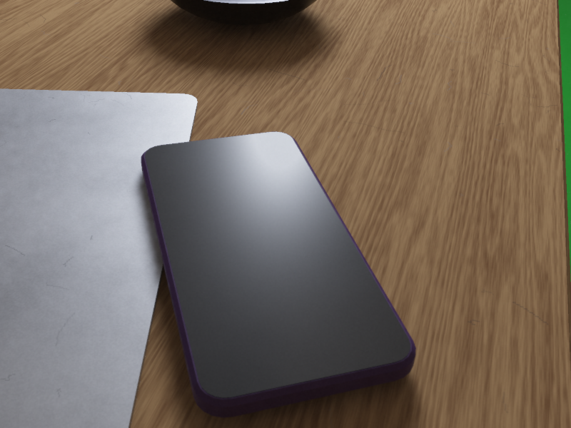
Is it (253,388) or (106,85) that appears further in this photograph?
(106,85)

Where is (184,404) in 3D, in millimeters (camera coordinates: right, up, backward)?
(-31, -59, -211)

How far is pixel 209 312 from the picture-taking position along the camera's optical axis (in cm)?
22.9

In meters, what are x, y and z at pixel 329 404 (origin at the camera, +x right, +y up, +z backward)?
(0.014, -0.060, -0.213)

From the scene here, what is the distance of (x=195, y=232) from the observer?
26.2cm

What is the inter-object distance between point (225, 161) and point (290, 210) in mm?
45

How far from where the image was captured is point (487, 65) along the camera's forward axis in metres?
0.421

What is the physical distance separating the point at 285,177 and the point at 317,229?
38mm

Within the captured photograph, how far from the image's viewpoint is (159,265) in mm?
259

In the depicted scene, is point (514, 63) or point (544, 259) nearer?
point (544, 259)

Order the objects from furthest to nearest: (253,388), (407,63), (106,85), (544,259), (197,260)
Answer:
(407,63) > (106,85) > (544,259) > (197,260) > (253,388)

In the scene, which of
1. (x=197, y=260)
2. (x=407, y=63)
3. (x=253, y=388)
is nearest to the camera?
(x=253, y=388)

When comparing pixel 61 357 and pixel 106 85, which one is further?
pixel 106 85

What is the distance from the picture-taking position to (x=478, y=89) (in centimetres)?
39.4

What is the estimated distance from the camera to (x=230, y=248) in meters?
0.255

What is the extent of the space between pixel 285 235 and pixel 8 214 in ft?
0.381

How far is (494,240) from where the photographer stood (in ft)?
0.926

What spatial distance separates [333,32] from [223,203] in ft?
0.723

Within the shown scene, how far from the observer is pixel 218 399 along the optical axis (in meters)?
0.200

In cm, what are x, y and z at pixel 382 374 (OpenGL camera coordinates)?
(3.0, -5.0, -21.2)

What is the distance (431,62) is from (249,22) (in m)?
0.119

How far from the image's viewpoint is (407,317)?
245 millimetres

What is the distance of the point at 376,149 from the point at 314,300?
12.5 centimetres
